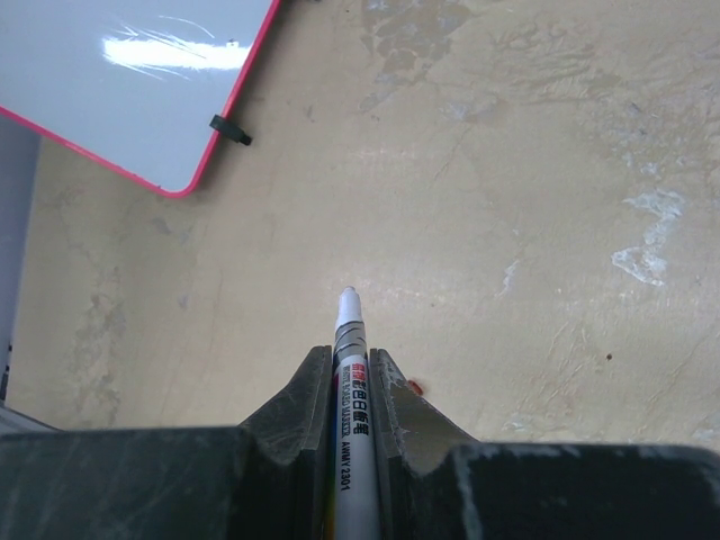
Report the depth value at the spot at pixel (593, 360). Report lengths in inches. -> It's roughly 12.3 inches from the lens.
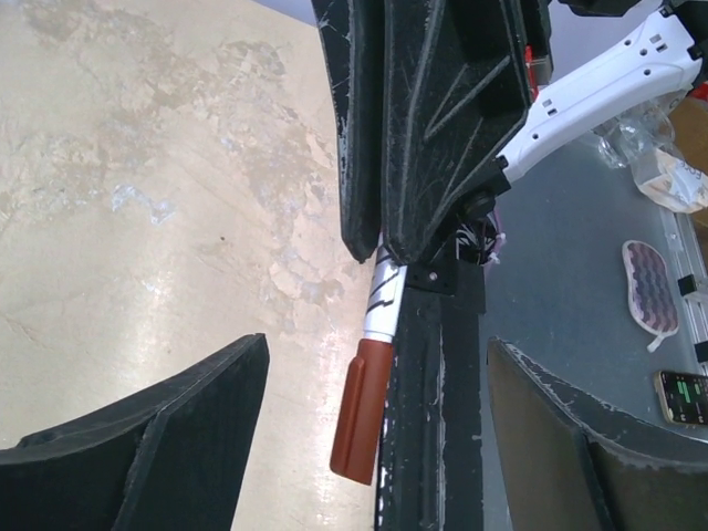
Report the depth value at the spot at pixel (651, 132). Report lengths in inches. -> It's roughly 30.4 inches from the lens.
